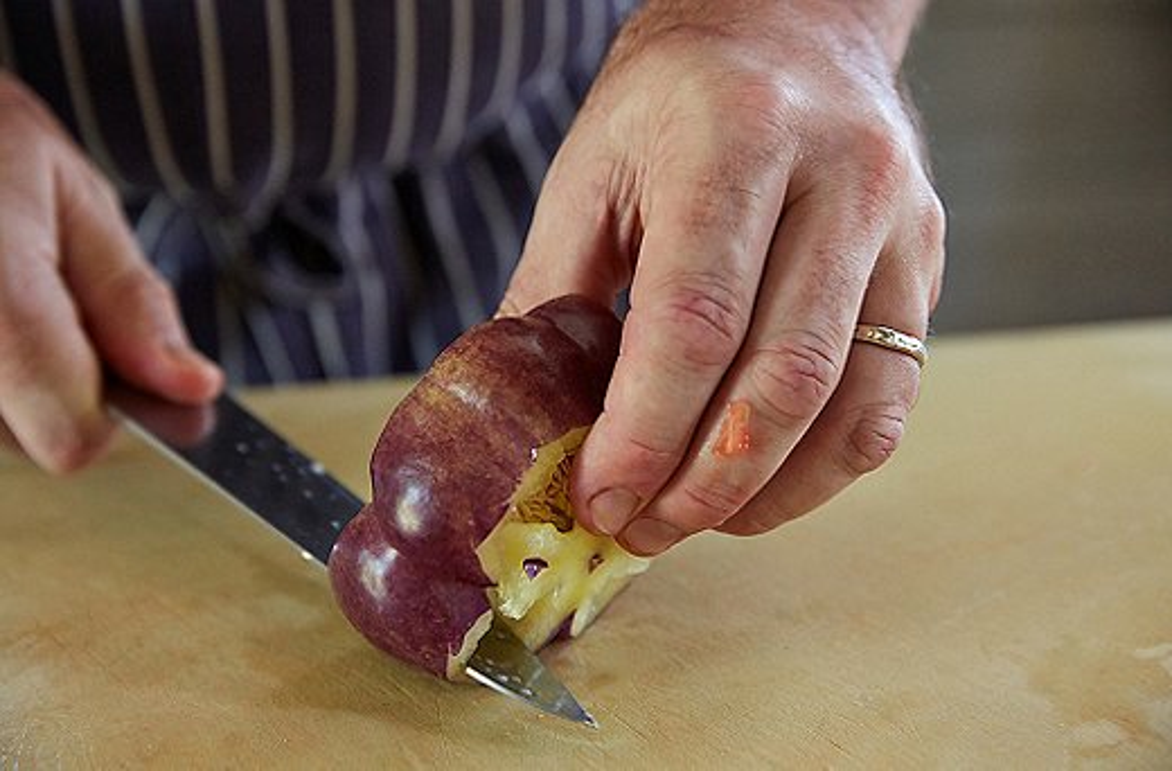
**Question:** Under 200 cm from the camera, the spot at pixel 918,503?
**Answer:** Yes.

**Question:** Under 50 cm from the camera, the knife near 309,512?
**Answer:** No.

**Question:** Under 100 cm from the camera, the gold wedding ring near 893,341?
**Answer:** Yes.

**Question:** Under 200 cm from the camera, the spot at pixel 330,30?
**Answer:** Yes.

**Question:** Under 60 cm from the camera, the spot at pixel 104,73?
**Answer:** No.

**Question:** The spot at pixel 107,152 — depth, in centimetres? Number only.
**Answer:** 91.1

